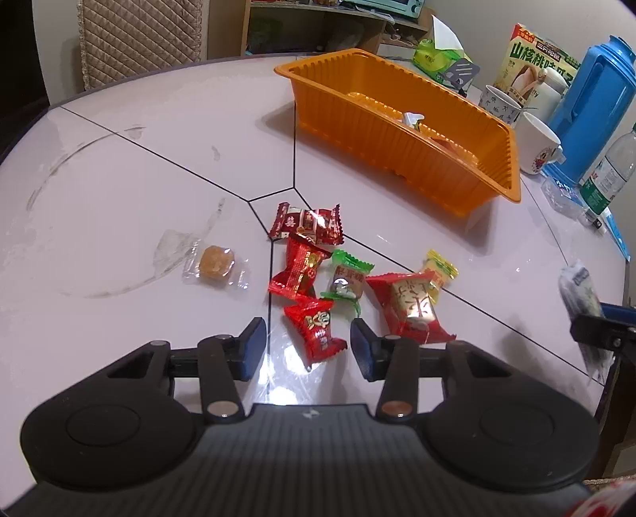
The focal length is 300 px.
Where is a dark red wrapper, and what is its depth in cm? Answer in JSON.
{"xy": [310, 316], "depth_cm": 17.6}
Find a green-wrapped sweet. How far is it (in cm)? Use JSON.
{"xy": [349, 273], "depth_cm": 20.1}
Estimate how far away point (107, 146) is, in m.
0.256
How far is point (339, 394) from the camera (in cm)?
16.8
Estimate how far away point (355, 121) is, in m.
0.271
